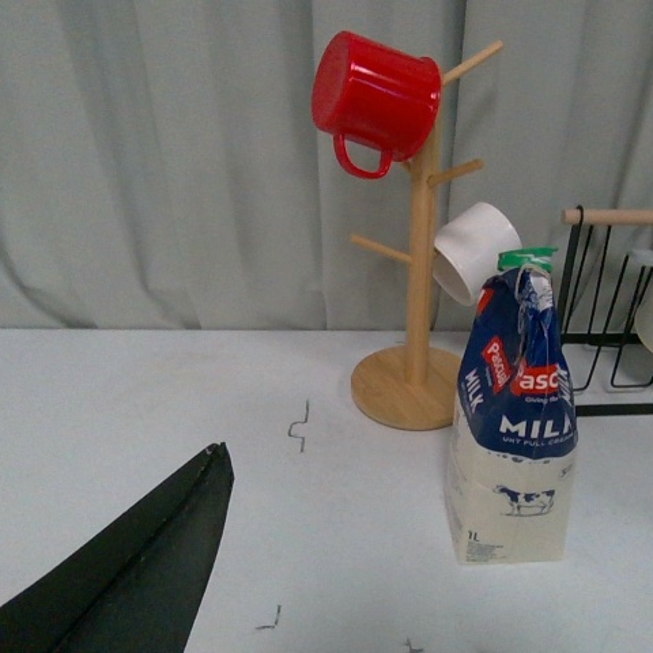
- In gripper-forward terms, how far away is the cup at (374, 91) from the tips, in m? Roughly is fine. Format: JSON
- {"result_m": 0.31}
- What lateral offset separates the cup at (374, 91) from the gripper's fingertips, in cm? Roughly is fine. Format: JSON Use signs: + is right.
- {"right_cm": -2}
